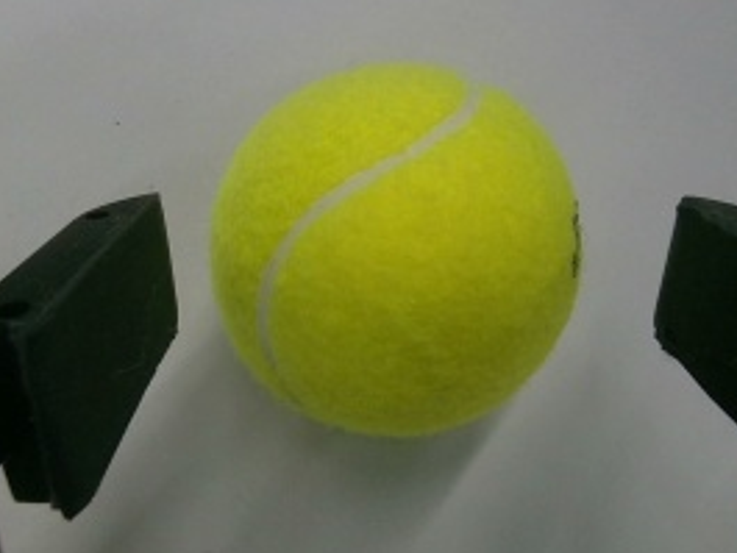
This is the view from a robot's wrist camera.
The distance from the camera to the yellow tennis ball at pixel x=396, y=248 is 81 millimeters.
The z-distance from the camera to the point at x=527, y=84 is 173 millimeters.
A string stretched from the point at x=9, y=387 to the point at x=527, y=84 would measure 152 millimeters.
The z-distance from the camera to the point at x=9, y=387 is 67 millimeters.
